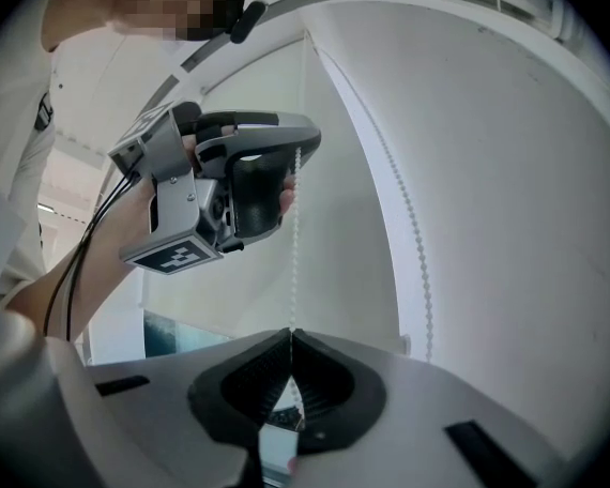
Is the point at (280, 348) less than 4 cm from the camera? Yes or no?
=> no
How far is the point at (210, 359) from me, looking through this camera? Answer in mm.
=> 57 mm
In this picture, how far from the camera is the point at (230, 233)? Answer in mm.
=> 138 mm
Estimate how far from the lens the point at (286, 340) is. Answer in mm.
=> 90 mm
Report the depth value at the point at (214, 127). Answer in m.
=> 0.103 m
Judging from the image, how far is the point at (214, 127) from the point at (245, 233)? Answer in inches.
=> 3.7 in
